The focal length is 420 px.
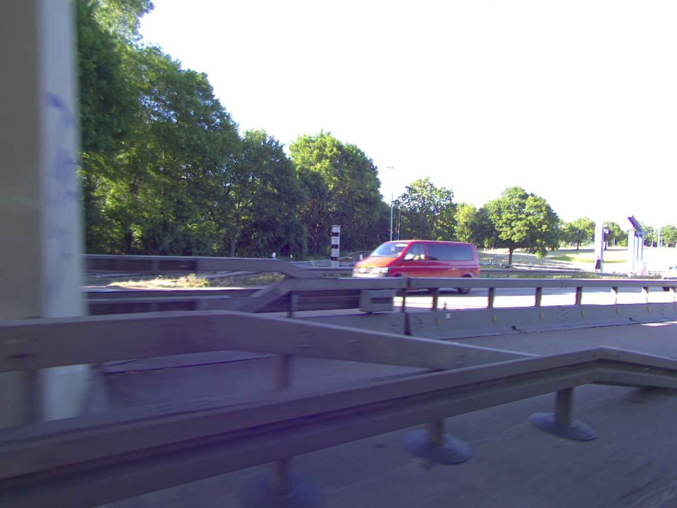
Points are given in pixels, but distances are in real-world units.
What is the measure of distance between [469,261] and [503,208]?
61.5 meters

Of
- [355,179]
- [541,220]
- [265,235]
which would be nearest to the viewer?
[265,235]

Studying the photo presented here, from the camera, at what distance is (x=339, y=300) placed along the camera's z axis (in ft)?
20.4

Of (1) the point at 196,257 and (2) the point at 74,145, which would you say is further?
(2) the point at 74,145

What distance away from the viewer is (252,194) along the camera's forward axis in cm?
3676

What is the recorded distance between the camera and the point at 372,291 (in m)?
6.11

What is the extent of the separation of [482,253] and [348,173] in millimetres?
37942

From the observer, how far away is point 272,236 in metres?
39.5

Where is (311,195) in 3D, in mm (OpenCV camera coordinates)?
(-2969, -6191, 46011)

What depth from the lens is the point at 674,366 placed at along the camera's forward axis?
16.1 ft

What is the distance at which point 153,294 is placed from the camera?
15.6ft

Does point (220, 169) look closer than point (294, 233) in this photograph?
Yes

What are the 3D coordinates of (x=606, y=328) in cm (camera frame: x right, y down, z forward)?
(516, 139, 837)

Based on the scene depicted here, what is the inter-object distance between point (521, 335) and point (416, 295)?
5995mm

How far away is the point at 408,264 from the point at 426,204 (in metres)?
57.2

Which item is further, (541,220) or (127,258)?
(541,220)

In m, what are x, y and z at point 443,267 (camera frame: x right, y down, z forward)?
(3.81, 0.47, 15.49)

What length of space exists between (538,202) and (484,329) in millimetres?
72977

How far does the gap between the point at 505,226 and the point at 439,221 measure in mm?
10713

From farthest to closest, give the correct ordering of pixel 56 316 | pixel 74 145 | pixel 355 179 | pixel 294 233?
pixel 355 179 > pixel 294 233 > pixel 74 145 > pixel 56 316

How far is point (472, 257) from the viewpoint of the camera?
16508mm

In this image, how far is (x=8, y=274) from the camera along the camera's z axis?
2.52 meters

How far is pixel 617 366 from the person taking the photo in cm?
425
